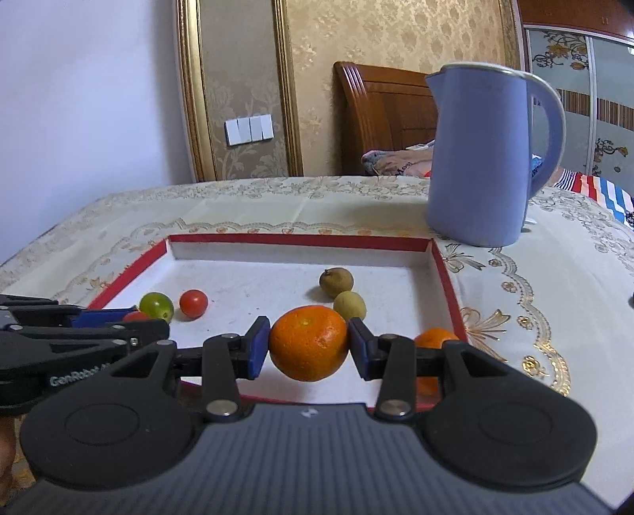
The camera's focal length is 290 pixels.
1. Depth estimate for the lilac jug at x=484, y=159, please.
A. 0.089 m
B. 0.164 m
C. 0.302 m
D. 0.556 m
C
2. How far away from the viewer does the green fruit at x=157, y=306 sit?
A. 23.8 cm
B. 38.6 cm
A
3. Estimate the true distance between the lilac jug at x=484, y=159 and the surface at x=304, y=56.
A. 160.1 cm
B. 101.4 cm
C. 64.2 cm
B
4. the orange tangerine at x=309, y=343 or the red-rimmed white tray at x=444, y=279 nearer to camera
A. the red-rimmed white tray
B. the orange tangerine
B
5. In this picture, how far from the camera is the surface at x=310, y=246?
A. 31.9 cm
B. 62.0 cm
A
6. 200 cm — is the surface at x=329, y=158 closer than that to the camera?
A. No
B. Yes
B
